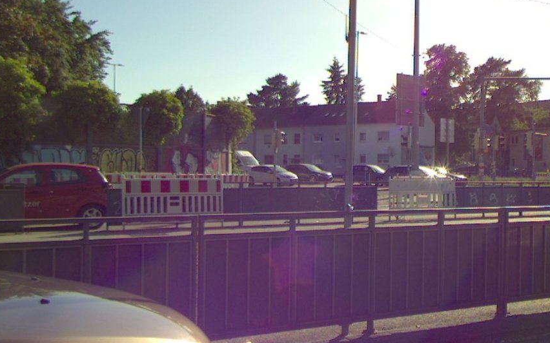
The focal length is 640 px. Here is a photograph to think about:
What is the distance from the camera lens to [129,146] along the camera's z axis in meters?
25.0

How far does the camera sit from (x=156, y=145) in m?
25.8

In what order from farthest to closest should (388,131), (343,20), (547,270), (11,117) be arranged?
(388,131) > (11,117) > (547,270) > (343,20)

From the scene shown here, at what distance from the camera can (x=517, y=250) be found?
574 centimetres

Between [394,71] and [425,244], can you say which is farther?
[394,71]

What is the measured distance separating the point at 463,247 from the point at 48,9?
47426 mm

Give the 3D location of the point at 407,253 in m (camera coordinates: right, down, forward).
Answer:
(1.13, 0.68, 5.33)

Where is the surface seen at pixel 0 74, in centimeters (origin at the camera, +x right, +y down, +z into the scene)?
(-850, -296, 2165)

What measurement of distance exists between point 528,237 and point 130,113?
824 inches

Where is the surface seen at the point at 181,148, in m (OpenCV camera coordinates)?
(-3.76, -0.92, 27.25)

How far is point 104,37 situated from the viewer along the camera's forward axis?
53275 millimetres

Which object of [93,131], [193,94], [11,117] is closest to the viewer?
[11,117]

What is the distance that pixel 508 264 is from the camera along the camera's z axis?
5754 millimetres

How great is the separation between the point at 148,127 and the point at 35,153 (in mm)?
4241

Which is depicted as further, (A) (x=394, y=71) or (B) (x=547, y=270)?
(A) (x=394, y=71)

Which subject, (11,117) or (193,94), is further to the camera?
(193,94)

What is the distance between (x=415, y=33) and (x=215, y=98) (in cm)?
1159

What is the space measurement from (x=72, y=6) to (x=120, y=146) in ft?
96.2

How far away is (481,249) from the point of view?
5.70 m

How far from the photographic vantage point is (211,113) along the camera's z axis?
3092 centimetres

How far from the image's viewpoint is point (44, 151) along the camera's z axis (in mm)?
23026

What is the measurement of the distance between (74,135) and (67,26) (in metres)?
28.7

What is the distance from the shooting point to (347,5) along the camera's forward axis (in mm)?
5066
